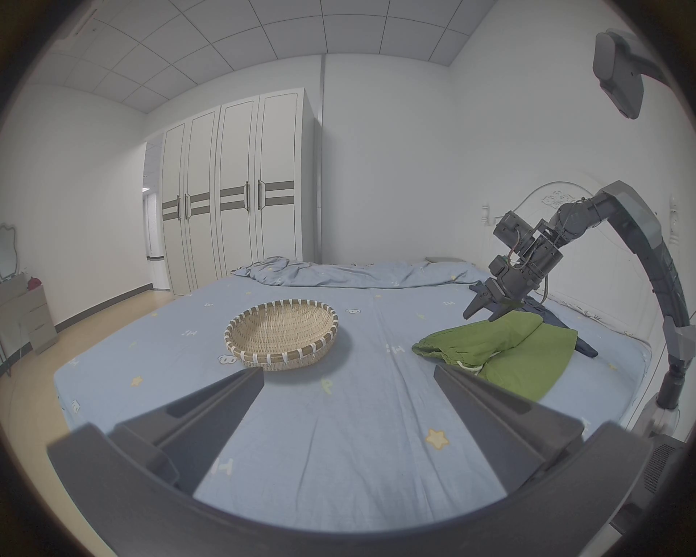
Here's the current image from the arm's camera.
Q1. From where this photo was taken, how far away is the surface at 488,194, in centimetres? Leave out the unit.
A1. 127.6

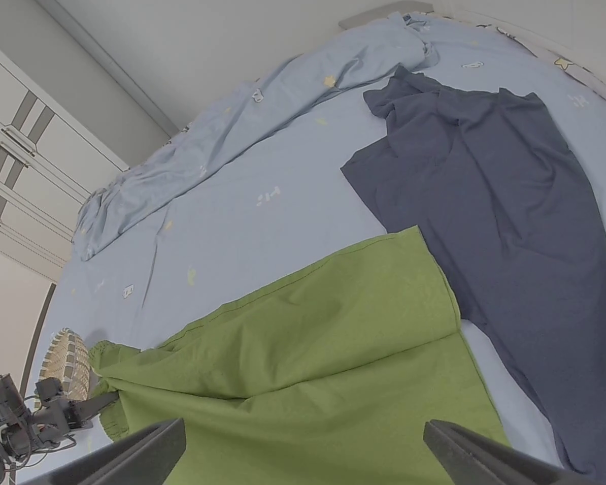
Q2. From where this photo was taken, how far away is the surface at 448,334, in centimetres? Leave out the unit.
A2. 21.0

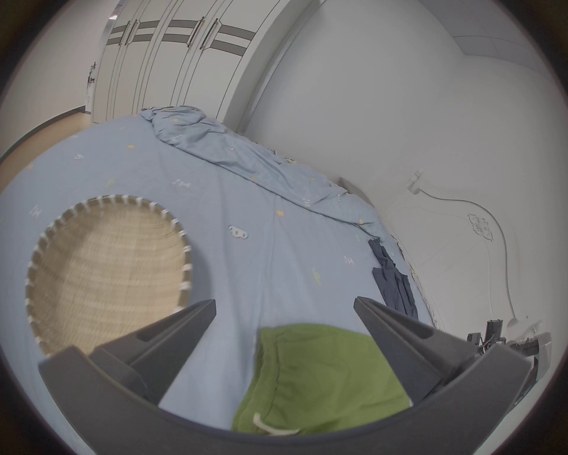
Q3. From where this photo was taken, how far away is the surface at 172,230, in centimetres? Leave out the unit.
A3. 21.6

